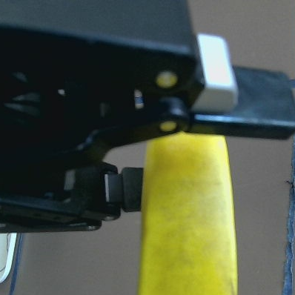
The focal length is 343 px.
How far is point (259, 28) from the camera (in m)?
0.41
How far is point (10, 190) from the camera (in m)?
0.12
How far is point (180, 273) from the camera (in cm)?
12.1
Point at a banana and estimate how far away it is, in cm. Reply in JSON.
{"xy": [187, 252], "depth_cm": 12.3}
